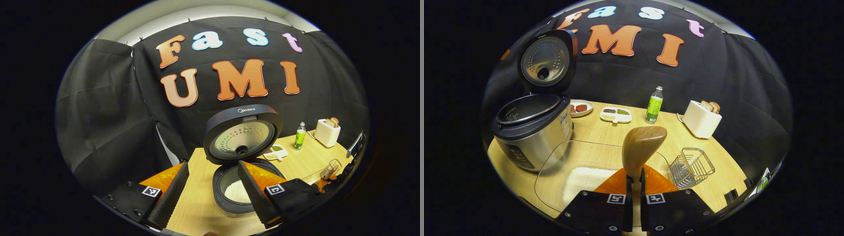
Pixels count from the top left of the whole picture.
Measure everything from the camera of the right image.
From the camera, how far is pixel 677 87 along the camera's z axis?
2.163 feet

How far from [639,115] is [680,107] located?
37.4 centimetres

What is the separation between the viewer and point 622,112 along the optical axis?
0.563 metres

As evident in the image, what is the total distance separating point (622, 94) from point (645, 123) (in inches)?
12.20

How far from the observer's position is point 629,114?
1.772ft

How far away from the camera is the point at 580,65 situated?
546mm

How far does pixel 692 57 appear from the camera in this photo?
0.529 metres

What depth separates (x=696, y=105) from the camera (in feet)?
1.561

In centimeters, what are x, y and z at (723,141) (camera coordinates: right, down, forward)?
(70.3, 18.8, 59.5)

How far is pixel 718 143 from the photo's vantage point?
42.4cm

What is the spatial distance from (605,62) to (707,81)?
765mm

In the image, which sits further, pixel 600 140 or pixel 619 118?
pixel 619 118

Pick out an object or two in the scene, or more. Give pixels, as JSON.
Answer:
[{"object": "wire chopstick holder", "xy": [691, 167]}, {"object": "wooden spoon", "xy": [640, 148]}]

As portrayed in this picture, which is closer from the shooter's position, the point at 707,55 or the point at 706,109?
the point at 706,109

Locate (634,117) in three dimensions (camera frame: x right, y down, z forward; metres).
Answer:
(-0.002, -0.015, 0.551)

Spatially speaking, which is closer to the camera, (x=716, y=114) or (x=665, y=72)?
(x=716, y=114)

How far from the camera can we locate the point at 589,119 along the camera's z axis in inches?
18.31

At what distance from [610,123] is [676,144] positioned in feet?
0.982
